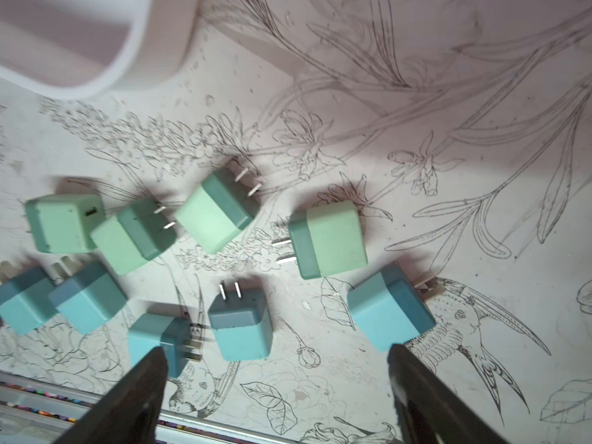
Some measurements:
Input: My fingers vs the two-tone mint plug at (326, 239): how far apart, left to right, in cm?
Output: That's 3.0 centimeters to the right.
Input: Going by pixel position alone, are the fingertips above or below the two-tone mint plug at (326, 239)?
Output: In the photo, the fingertips are below the two-tone mint plug at (326, 239).
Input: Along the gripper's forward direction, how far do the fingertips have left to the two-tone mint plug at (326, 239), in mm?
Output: Something like 83 millimeters.
